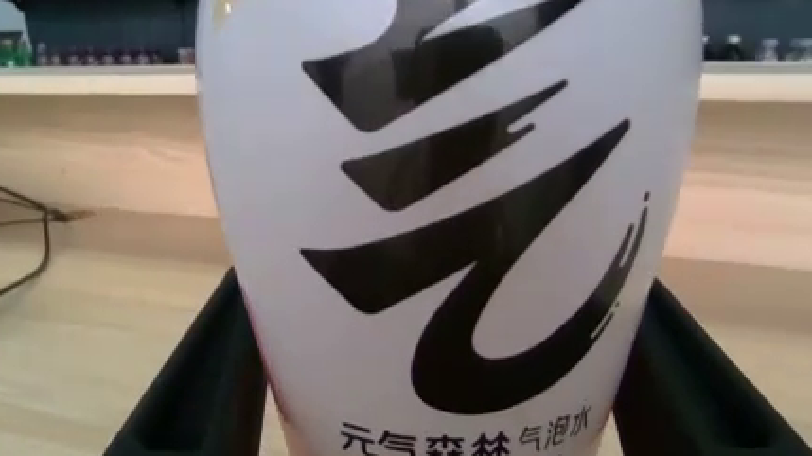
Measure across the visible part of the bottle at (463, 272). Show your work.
Real size ≈ 5.7 cm
Endpoints: (237, 272), (655, 272)
Apparent size = 655 - 237 = 418 px
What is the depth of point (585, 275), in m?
0.077
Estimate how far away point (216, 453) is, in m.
0.079
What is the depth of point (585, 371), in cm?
8.6
